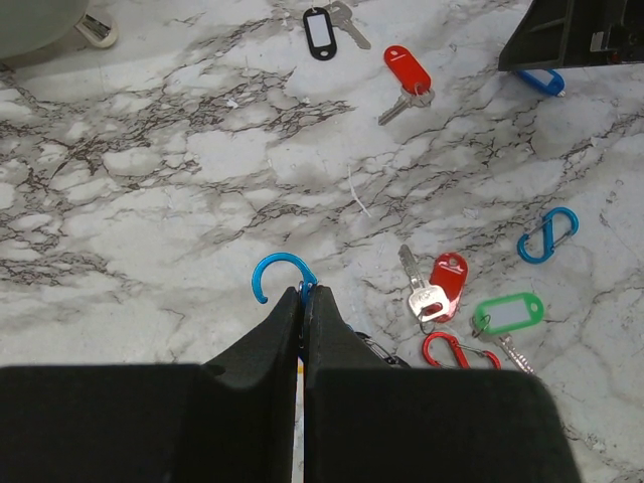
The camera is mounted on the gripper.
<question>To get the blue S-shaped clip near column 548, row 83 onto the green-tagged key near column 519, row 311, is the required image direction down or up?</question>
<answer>down</answer>
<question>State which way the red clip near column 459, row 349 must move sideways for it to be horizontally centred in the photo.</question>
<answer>left</answer>
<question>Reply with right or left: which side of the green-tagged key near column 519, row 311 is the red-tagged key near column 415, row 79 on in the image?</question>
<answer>left</answer>
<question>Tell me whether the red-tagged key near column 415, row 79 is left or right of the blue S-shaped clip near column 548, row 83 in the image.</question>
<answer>left</answer>
